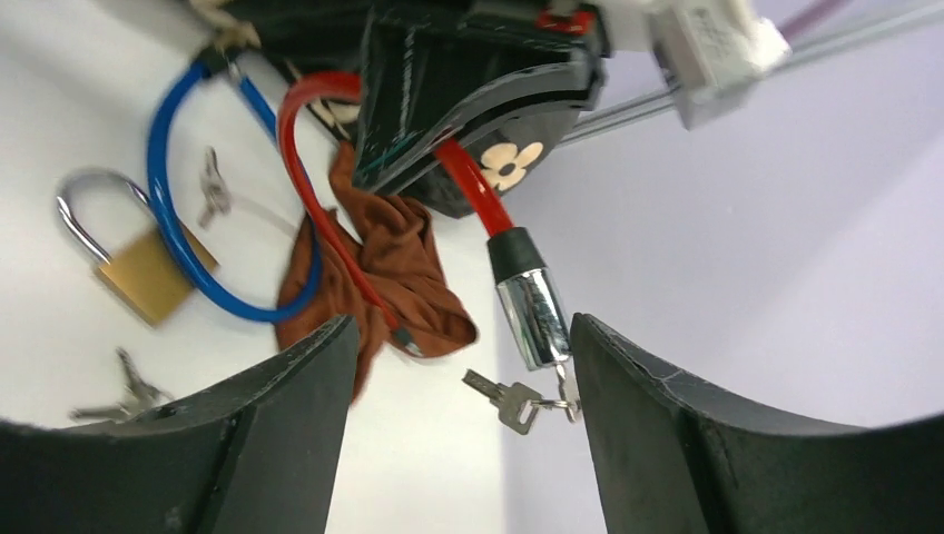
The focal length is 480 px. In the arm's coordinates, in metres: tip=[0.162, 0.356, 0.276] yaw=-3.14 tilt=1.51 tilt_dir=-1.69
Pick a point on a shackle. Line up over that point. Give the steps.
Shackle: pixel (80, 177)
Where the gripper would land: (28, 420)
Offset right in the image: about -0.034 m (as if seen from straight overhead; perspective puts the point's pixel right of the landing spot)
Offset up in the image: about 0.142 m
Image right, in the arm's axes = (cos(yaw), sin(yaw)) = (cos(-3.14), sin(-3.14)) = (-1.000, -0.002)
Image up, in the arm's axes = (-sin(yaw), cos(yaw)) = (0.002, -1.000)
Move = offset right * image right + offset up * image up = -0.034 * (-1.000, -0.002) + 0.142 * (0.002, -1.000) = (0.034, -0.142) m
Goal = tip + move = (0.162, 0.356) + (0.034, -0.142) = (0.196, 0.214) m
Distance to move = sqrt(0.034^2 + (-0.142)^2) = 0.146 m
Lined up before moving (within 0.02 m)? 0.146 >= 0.02, so no
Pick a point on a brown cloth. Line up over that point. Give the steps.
Brown cloth: pixel (397, 258)
Where the gripper would land: (28, 420)
Offset right in the image: about 0.257 m
Offset up in the image: about 0.237 m
Image right, in the arm's axes = (cos(yaw), sin(yaw)) = (cos(-3.14), sin(-3.14)) = (-1.000, -0.002)
Image up, in the arm's axes = (-sin(yaw), cos(yaw)) = (0.002, -1.000)
Move = offset right * image right + offset up * image up = 0.257 * (-1.000, -0.002) + 0.237 * (0.002, -1.000) = (-0.257, -0.238) m
Goal = tip + move = (0.162, 0.356) + (-0.257, -0.238) = (-0.095, 0.118) m
Distance to move = sqrt((-0.257)^2 + (-0.238)^2) = 0.350 m
Lined up before moving (within 0.02 m)? 0.350 >= 0.02, so no
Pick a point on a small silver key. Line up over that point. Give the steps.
Small silver key: pixel (512, 397)
Where the gripper would land: (28, 420)
Offset right in the image: about 0.070 m
Offset up in the image: about -0.003 m
Image right, in the arm's axes = (cos(yaw), sin(yaw)) = (cos(-3.14), sin(-3.14)) = (-1.000, -0.002)
Image up, in the arm's axes = (-sin(yaw), cos(yaw)) = (0.002, -1.000)
Move = offset right * image right + offset up * image up = 0.070 * (-1.000, -0.002) + (-0.003) * (0.002, -1.000) = (-0.070, 0.003) m
Goal = tip + move = (0.162, 0.356) + (-0.070, 0.003) = (0.092, 0.359) m
Distance to move = sqrt((-0.070)^2 + 0.003^2) = 0.070 m
Lined up before moving (within 0.02 m)? 0.070 >= 0.02, so no
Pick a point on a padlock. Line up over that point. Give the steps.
Padlock: pixel (143, 275)
Where the gripper would land: (28, 420)
Offset right in the image: about 0.018 m
Offset up in the image: about 0.095 m
Image right, in the arm's axes = (cos(yaw), sin(yaw)) = (cos(-3.14), sin(-3.14)) = (-1.000, -0.002)
Image up, in the arm's axes = (-sin(yaw), cos(yaw)) = (0.002, -1.000)
Move = offset right * image right + offset up * image up = 0.018 * (-1.000, -0.002) + 0.095 * (0.002, -1.000) = (-0.018, -0.095) m
Goal = tip + move = (0.162, 0.356) + (-0.018, -0.095) = (0.144, 0.261) m
Distance to move = sqrt((-0.018)^2 + (-0.095)^2) = 0.097 m
Lined up before moving (within 0.02 m)? 0.097 >= 0.02, so no
